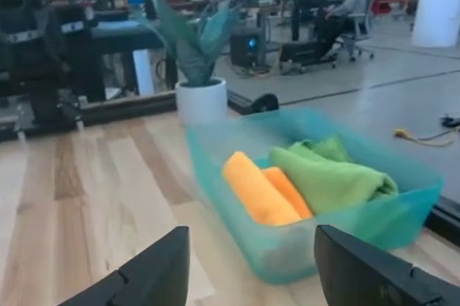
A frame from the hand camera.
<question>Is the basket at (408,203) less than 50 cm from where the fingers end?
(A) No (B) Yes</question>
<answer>(B)</answer>
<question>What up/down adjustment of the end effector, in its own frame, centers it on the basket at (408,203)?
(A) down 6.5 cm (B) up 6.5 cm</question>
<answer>(A)</answer>
